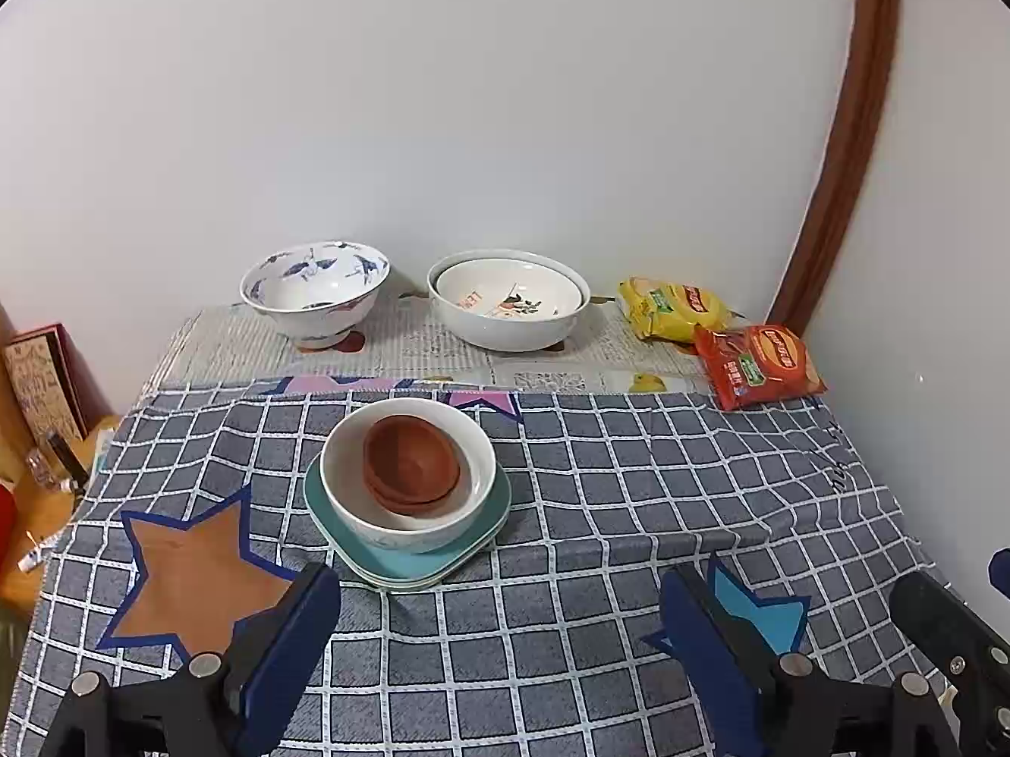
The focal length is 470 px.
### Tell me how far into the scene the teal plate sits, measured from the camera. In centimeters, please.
30.7 cm.

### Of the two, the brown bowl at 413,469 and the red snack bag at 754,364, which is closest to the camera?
The brown bowl.

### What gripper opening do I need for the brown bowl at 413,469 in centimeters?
7.0 cm.

